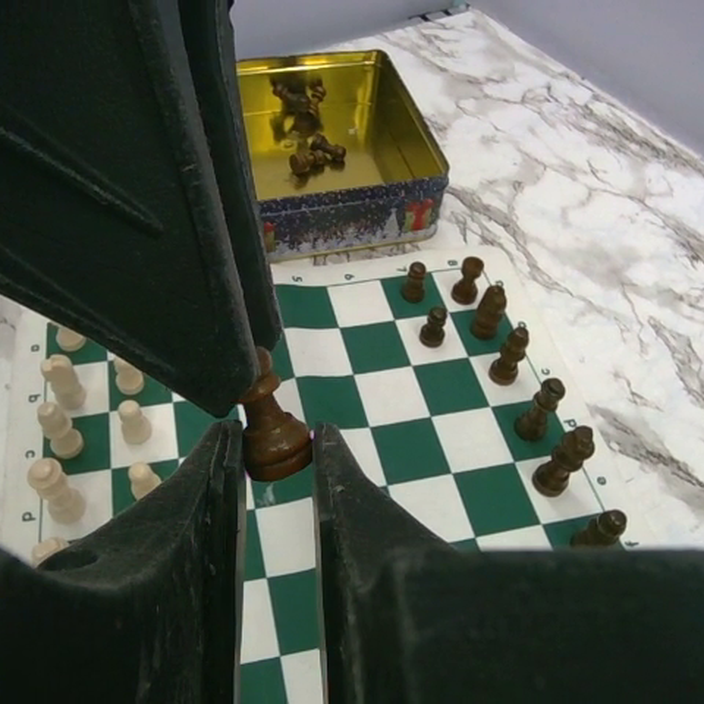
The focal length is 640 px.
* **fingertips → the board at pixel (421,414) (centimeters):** 23.7
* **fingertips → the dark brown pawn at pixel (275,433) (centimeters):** 1.8
